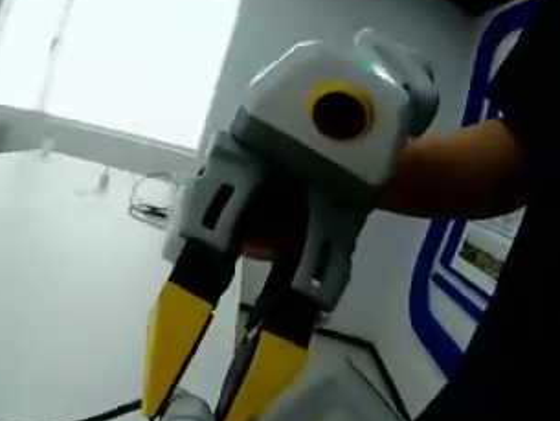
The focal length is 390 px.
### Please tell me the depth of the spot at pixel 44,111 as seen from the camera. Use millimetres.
The spot at pixel 44,111 sits about 2330 millimetres away.

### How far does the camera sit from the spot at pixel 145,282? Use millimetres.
Close to 709 millimetres.

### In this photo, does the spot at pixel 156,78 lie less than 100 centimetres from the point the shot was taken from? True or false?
False.

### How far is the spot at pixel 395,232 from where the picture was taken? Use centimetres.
About 248 centimetres.

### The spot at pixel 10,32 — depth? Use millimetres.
Its depth is about 2230 millimetres.

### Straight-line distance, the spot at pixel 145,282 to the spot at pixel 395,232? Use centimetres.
Just about 205 centimetres.

